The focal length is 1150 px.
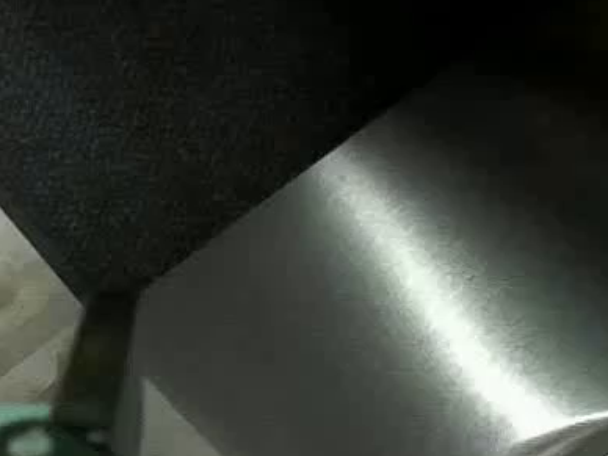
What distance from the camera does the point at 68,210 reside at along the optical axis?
1.08 metres

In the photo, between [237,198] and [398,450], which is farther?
[237,198]

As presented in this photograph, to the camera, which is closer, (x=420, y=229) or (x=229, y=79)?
(x=420, y=229)

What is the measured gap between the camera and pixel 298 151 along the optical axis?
1134 millimetres

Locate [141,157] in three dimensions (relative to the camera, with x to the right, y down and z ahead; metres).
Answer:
(-0.156, -0.067, 1.087)

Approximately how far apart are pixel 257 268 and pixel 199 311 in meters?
0.06

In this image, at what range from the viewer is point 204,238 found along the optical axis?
3.713 feet

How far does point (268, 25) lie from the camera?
3.543 ft

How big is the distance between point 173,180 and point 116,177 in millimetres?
55

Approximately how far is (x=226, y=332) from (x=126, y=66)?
272 millimetres

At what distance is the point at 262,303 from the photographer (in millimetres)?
972

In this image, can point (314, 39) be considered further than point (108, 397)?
Yes

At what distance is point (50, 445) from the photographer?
0.375 feet

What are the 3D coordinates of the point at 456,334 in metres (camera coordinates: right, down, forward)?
(0.099, 0.070, 0.765)

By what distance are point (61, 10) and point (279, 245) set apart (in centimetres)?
28.9

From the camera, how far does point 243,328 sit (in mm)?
954

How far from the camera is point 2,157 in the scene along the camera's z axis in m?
1.04

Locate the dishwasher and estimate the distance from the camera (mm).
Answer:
(430, 278), 845 mm
